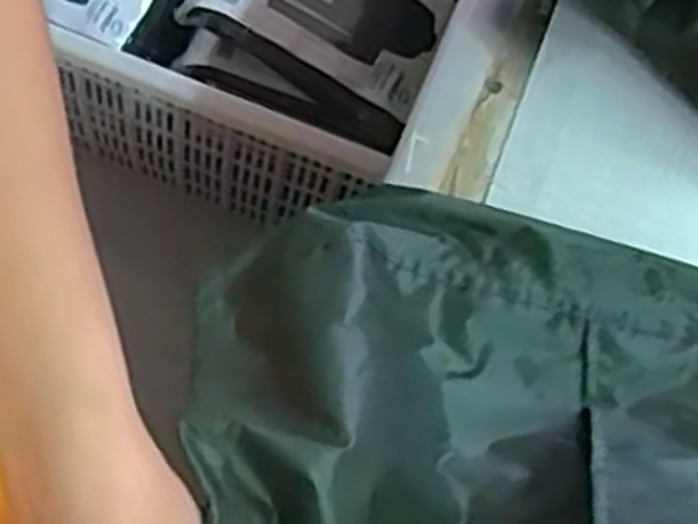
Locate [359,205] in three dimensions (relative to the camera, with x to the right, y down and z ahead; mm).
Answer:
(3, -29, 491)

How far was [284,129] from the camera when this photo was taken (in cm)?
98.7

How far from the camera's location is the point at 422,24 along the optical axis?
107.0 cm

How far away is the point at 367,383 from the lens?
0.398 meters

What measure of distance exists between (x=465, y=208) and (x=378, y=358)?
0.388ft

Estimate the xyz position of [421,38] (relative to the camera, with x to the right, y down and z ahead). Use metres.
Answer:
(0.074, -0.239, 1.056)

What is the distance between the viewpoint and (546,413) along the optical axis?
471mm

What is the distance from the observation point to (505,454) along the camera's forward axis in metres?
0.454

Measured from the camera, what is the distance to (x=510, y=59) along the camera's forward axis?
55.4 cm

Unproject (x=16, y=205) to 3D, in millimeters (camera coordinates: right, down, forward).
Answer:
(-111, -19, 320)

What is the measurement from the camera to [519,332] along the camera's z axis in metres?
0.487

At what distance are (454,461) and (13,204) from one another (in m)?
0.227

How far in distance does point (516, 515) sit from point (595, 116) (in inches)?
8.81

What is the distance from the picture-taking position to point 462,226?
0.500 meters

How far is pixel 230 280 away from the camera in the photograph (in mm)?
486

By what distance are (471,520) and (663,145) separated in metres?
0.231
